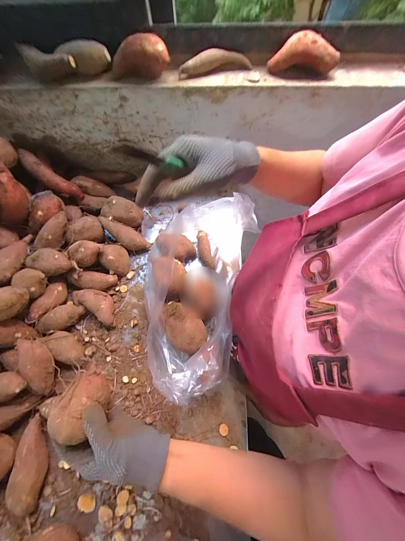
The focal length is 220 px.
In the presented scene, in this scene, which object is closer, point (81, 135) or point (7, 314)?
point (7, 314)

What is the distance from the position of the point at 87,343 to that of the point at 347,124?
76.7cm

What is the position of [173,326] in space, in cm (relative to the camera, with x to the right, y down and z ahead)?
(-5.5, 10.5, 40.7)

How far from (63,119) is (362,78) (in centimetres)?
64.7

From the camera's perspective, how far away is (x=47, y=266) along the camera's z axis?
17.96 inches

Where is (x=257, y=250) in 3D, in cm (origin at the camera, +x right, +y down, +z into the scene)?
(7.6, -2.8, 30.2)

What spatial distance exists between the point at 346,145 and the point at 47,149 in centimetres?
66.2

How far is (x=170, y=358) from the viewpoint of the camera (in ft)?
1.353

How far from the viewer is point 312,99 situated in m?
0.450

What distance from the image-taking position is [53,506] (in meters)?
0.375

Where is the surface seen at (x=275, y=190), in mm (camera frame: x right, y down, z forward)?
(113, -123, 334)

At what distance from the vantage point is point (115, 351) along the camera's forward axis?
0.468 m

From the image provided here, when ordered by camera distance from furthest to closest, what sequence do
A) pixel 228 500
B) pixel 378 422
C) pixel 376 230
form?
pixel 228 500
pixel 376 230
pixel 378 422

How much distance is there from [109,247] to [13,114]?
0.353 m

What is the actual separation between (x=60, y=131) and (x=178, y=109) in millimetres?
291

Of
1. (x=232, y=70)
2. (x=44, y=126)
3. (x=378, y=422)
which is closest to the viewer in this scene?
(x=378, y=422)

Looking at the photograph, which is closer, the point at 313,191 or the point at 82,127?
the point at 313,191

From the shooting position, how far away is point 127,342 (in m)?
0.477

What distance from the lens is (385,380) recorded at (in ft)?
0.476

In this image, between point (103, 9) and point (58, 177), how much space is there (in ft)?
1.050

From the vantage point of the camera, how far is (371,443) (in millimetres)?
156

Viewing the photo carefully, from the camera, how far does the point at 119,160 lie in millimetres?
587

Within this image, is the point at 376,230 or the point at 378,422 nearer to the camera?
the point at 378,422
